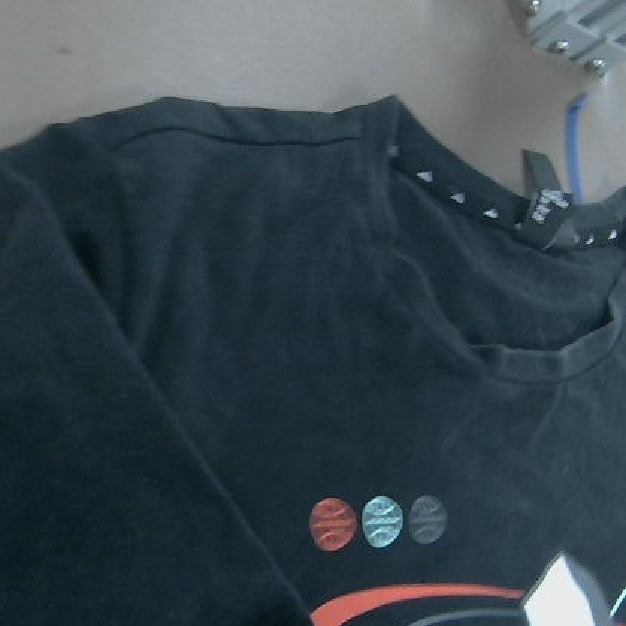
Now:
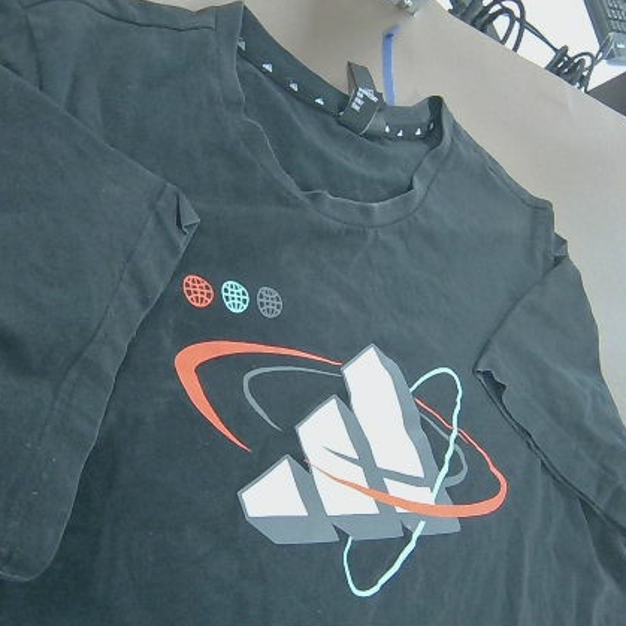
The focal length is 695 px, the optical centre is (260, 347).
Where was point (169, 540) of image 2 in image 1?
out of view
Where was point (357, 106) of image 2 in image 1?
[541, 217]
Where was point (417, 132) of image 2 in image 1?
[611, 235]
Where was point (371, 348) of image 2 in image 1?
[559, 560]
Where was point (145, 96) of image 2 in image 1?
[266, 245]
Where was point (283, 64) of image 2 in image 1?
[445, 170]
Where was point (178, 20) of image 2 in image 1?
[313, 131]
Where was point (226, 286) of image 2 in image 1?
[369, 508]
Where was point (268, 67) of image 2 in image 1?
[426, 177]
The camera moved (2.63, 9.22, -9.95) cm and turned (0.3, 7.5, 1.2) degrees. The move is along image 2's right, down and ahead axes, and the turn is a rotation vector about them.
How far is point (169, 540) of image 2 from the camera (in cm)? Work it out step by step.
In image 1: out of view, so can't triangulate
Depth by eye ≈ 31.1 cm
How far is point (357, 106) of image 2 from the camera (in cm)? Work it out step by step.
In image 1: (541, 217)
Lens distortion: small
Corrected for the turn = (541, 217) rotated by (-0.3, -7.5, -1.2) degrees = (437, 221)
Parallax in y = 221 − 106 = 115 px
Pixels from centre = 221 − 347 = -126 px
Depth = (focal length × move down − pixels from centre × move ahead) ÷ parallax = (695 × 9.22 − (-126) × (-9.95)) ÷ 115 = (6407.9 − 1253.7) ÷ 115 = 5154.2 ÷ 115 = 44.8 cm
